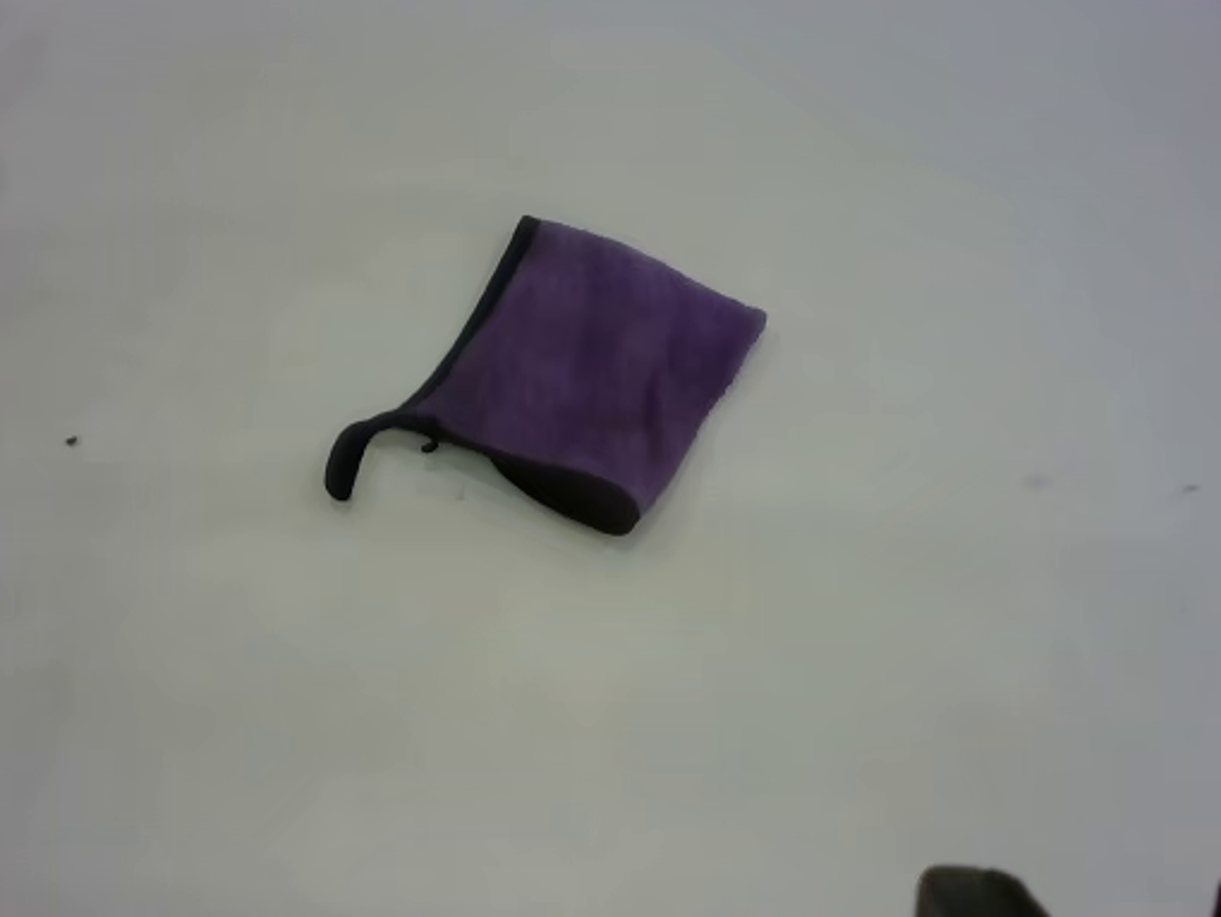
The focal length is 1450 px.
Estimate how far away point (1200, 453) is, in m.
0.571
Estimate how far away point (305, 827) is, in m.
0.487
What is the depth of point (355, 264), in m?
0.606
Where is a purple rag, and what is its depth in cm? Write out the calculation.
Location: (585, 372)
Edge pixels: (452, 345), (670, 480)
Span in pixels = √((670 - 452)² + (480 - 345)²) = 256 px
Actual span ≈ 10.5 cm
Depth = focal length · actual span / span in pixels = 1450 · 10.5 / 256 = 59.5 cm
